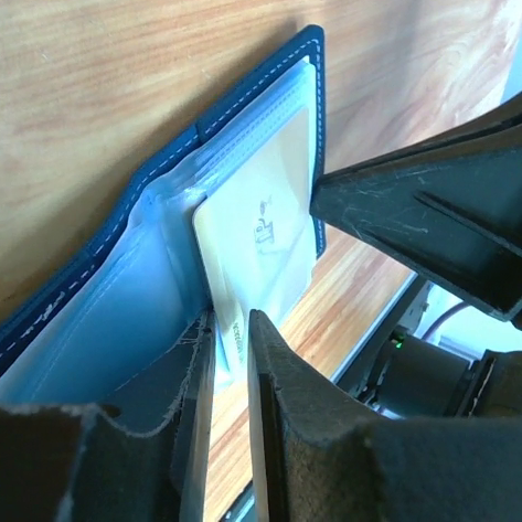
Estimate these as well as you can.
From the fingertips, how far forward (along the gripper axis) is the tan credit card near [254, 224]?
2 cm ahead.
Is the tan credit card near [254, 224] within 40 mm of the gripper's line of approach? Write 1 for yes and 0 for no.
1
